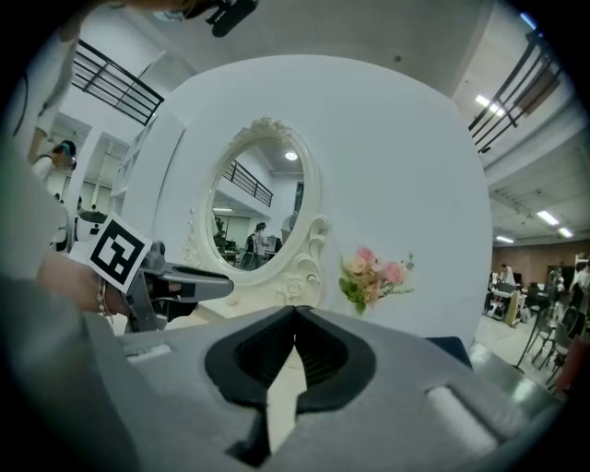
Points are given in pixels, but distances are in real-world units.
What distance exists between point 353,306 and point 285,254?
24.1 cm

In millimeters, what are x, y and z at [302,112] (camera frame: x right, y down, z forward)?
(32, -558, 502)

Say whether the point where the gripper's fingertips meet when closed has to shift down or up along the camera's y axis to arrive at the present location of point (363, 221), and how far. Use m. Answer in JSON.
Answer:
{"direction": "up", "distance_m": 0.098}

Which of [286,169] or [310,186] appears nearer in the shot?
[310,186]

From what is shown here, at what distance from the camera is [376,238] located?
396 millimetres

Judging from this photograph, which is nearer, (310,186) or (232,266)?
(310,186)

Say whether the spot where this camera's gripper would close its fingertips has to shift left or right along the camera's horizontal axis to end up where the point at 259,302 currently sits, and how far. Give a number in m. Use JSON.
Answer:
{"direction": "left", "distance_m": 0.119}

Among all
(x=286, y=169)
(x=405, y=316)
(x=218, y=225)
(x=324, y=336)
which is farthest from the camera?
(x=218, y=225)

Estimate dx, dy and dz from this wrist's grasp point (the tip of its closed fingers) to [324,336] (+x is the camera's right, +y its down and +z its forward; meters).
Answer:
(0.023, 0.004, -0.038)

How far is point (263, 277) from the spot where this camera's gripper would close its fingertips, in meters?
0.358

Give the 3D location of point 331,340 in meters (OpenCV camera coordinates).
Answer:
(0.019, 0.056, 0.063)

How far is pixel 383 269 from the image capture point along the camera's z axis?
24.7 cm

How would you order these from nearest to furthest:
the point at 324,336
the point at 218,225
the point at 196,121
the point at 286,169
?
1. the point at 324,336
2. the point at 286,169
3. the point at 218,225
4. the point at 196,121

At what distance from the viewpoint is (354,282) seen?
0.958ft

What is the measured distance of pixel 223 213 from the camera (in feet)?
1.895

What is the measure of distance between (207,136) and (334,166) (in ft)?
2.598

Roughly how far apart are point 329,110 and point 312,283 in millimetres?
704

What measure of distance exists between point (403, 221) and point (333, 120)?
1.573 ft

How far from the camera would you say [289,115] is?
1.692 ft

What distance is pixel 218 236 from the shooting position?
0.567 m

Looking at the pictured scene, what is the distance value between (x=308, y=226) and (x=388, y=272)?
0.833 feet

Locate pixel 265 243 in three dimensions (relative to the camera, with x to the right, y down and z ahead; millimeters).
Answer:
(-108, 28, 495)

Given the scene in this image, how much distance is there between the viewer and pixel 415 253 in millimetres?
361

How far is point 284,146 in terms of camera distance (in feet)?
1.679

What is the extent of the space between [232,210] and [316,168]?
15.18 inches

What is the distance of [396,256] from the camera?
0.374m

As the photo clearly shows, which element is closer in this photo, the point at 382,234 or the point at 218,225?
the point at 382,234
